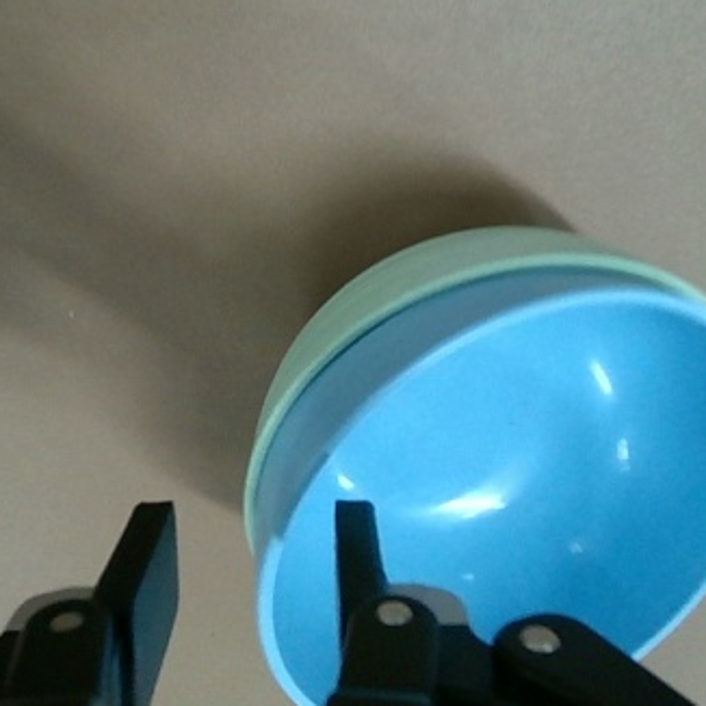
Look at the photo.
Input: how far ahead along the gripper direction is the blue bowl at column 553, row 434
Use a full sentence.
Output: The remaining forward travel before the fingers are even with the blue bowl at column 553, row 434 is 0.089 metres.
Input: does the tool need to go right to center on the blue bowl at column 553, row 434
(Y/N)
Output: Y
